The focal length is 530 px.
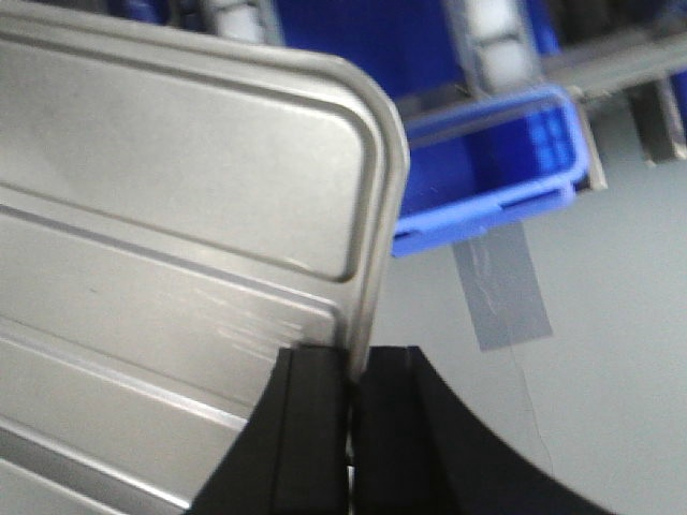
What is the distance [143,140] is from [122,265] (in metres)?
0.036

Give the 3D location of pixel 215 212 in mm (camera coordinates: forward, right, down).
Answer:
(138, -33, -7)

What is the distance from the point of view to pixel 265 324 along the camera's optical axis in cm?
13.4

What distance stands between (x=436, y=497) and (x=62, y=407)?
0.456 ft

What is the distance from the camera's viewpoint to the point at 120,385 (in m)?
0.159

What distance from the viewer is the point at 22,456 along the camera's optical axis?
0.177 m

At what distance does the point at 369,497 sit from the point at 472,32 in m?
0.312

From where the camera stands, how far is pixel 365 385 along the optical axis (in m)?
0.101

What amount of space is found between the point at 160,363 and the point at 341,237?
67 millimetres

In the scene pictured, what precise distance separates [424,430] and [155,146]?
98 millimetres

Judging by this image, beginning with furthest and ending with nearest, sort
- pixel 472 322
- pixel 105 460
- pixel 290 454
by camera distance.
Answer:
1. pixel 472 322
2. pixel 105 460
3. pixel 290 454

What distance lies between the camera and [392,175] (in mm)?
121

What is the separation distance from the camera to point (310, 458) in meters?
0.078

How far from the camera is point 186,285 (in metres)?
0.143

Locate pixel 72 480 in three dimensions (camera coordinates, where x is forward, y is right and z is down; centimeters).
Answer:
(17.0, -8.6, 7.7)

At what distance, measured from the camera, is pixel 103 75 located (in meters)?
0.137

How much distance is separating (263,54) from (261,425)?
7.9cm

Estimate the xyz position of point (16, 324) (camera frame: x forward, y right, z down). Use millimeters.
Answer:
(169, -103, 27)

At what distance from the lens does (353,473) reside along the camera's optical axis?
84 mm

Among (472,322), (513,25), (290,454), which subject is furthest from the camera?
(472,322)

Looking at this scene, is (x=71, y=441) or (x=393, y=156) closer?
(x=393, y=156)

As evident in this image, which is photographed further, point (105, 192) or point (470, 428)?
point (105, 192)

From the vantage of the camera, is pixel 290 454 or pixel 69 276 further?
pixel 69 276
